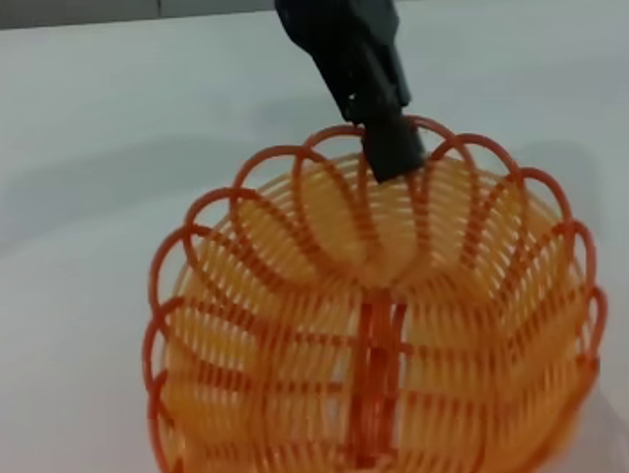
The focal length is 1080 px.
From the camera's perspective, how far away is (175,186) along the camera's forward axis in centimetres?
54.9

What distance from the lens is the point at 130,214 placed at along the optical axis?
0.525 metres

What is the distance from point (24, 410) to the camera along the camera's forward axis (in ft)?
1.338

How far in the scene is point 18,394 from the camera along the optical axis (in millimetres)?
415

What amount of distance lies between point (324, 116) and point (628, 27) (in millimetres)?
262

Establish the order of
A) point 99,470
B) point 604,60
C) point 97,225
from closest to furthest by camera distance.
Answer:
1. point 99,470
2. point 97,225
3. point 604,60

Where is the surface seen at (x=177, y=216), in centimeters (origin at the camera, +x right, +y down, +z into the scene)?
(-6.6, -1.0, 52.6)

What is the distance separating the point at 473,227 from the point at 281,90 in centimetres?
26.7

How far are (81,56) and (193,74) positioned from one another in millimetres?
77

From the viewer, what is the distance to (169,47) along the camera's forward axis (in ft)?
2.303

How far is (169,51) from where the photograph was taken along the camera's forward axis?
2.284 feet

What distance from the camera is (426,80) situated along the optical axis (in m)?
0.671

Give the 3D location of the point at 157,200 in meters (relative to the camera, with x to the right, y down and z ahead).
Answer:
(-0.078, -0.018, 0.537)

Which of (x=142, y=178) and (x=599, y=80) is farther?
(x=599, y=80)

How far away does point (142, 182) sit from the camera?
55.2cm

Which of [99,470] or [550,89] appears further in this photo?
[550,89]

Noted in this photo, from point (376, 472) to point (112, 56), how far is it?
1.334 feet

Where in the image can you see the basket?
(371, 378)
